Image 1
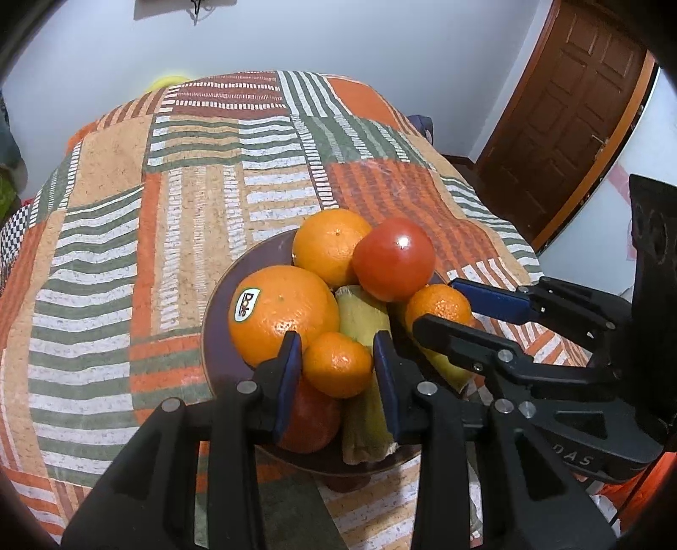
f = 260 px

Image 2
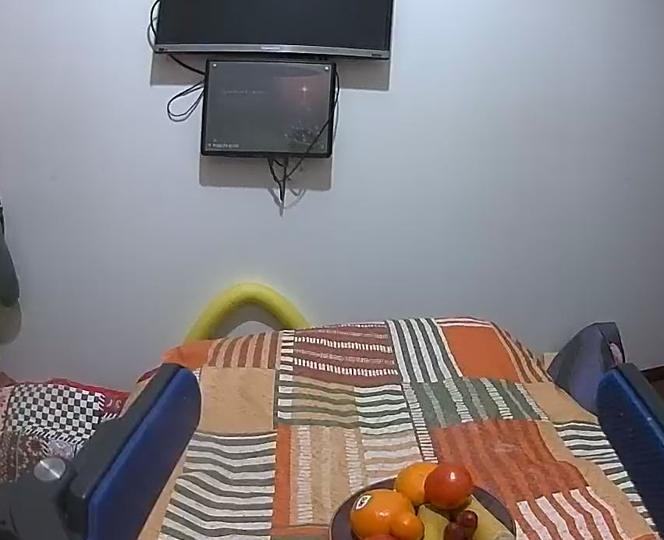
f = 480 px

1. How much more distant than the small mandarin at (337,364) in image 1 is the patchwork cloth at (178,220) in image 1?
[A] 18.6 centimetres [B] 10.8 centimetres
B
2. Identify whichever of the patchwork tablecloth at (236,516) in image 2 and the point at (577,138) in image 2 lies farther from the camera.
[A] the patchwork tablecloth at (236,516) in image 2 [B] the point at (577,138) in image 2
B
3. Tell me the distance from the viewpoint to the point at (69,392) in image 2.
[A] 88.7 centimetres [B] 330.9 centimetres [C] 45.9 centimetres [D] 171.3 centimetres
A
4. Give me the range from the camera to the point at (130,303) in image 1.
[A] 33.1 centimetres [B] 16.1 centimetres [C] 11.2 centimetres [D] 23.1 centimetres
B
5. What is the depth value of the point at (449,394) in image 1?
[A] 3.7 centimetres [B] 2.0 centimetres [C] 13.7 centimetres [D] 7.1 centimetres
D
